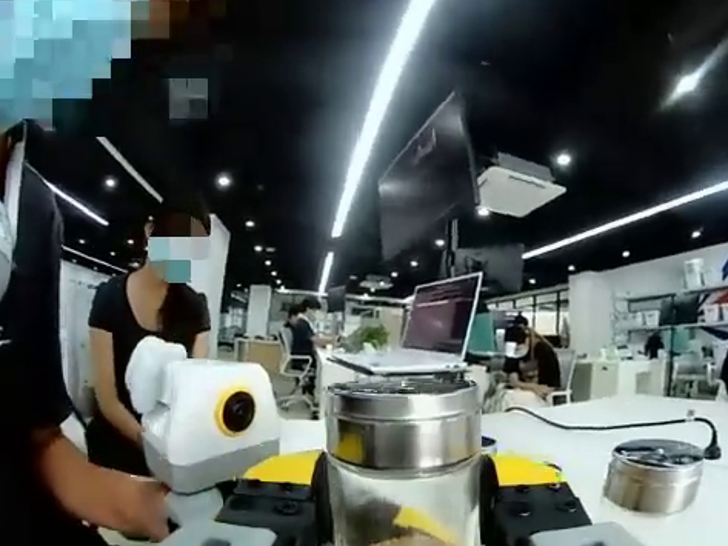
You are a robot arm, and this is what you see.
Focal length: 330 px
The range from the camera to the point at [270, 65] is 8 feet.
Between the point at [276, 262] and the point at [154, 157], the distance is 12 feet.
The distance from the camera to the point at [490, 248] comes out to 7 feet.
